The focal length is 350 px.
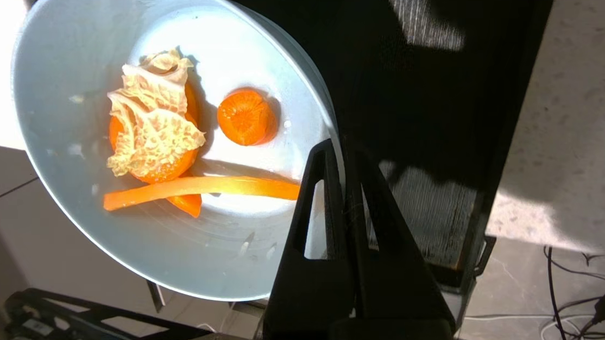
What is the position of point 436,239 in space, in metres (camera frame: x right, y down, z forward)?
(0.072, 0.038, 0.188)

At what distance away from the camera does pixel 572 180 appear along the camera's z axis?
0.158 metres

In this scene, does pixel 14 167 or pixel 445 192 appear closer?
pixel 445 192

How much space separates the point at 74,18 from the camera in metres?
0.128

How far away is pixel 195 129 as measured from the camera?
0.163m

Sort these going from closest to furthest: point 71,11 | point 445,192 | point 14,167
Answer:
point 71,11
point 445,192
point 14,167

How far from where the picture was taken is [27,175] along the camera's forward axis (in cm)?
71.0

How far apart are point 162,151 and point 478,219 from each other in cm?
15.8

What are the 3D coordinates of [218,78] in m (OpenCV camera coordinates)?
(-0.038, -0.042, 0.159)

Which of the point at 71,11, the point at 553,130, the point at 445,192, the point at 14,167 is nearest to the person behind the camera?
the point at 71,11

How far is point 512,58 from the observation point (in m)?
0.138

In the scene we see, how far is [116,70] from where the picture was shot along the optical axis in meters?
0.160

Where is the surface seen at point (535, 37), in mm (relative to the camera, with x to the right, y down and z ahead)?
(91, -52, 132)

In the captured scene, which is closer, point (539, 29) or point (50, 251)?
point (539, 29)

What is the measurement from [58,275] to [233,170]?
85.5 centimetres

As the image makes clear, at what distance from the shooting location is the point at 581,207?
0.526ft

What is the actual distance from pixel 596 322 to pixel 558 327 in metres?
0.110

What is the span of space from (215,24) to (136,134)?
6.3 cm

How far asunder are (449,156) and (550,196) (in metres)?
0.052

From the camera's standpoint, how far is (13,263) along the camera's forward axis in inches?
28.33

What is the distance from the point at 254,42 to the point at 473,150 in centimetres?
11.1

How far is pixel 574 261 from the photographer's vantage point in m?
1.034

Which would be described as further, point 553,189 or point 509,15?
point 553,189
